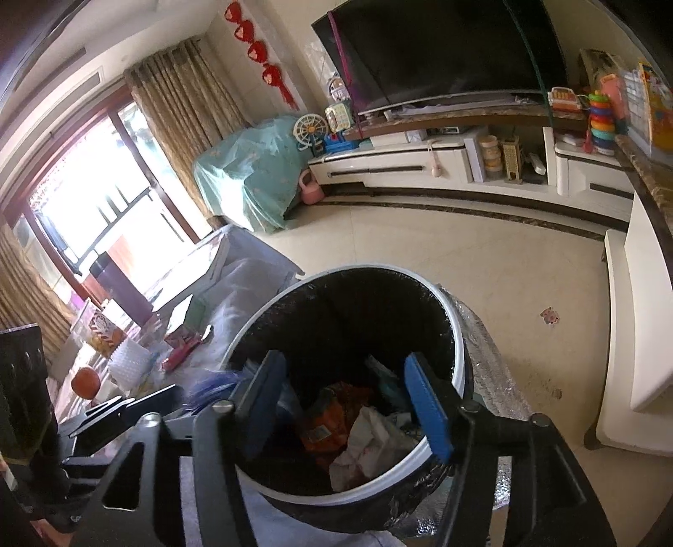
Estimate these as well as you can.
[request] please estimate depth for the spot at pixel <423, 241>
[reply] 105.3 centimetres from the camera.
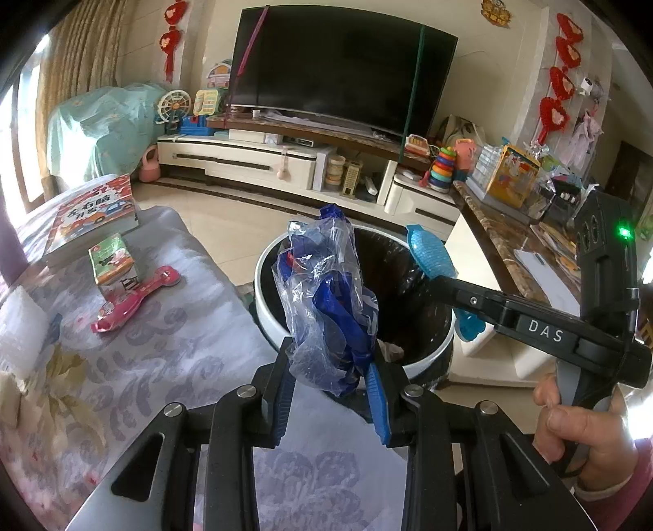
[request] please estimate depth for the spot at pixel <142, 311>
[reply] 18.0 centimetres from the camera.
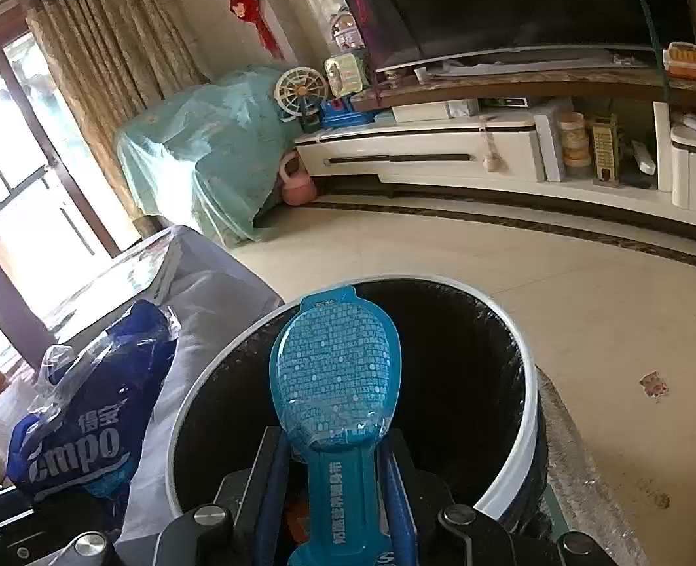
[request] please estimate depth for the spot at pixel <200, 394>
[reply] 23.9 centimetres from the camera.
